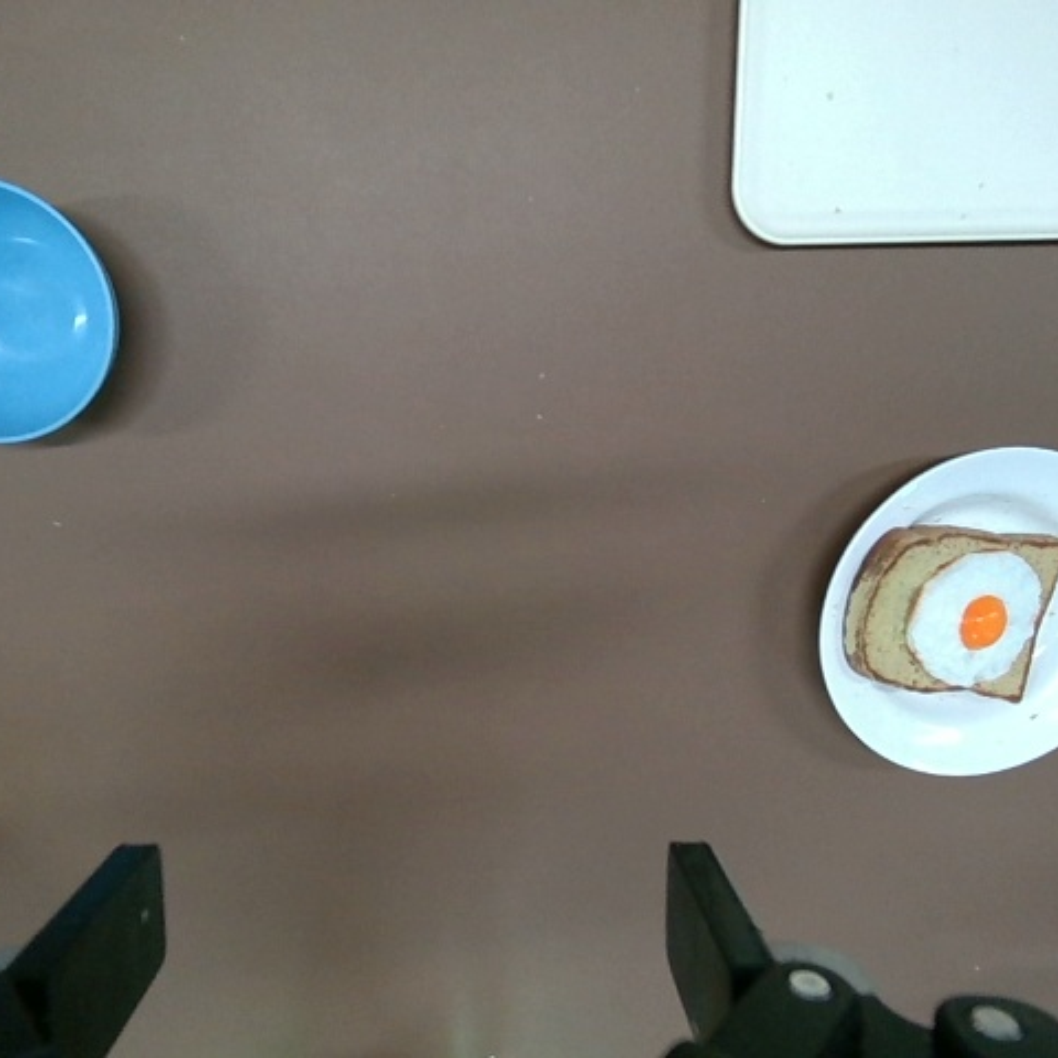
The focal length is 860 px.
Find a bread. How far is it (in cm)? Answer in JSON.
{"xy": [902, 560], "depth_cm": 52.2}
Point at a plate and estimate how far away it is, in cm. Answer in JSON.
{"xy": [1001, 490], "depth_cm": 53.2}
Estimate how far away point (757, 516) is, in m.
0.548
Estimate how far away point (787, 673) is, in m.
0.576
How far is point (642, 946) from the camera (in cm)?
62.4
